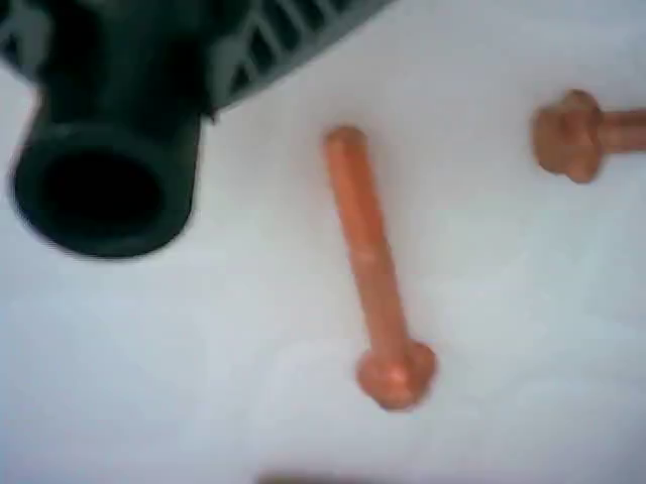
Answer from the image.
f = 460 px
From the lens, the spot at pixel x=369, y=414 is about 162 millimetres away.
Relative to the camera, the spot at pixel x=100, y=464 sits at a depth of 165 millimetres.
Between the spot at pixel x=391, y=429 and the spot at pixel x=381, y=467, the distance is 15 millimetres.
From the lens, the spot at pixel x=381, y=467 is about 164 millimetres away.
The distance between the lens and the spot at pixel x=174, y=461 is 166 millimetres.
The depth of the spot at pixel x=294, y=447 is 165 millimetres.
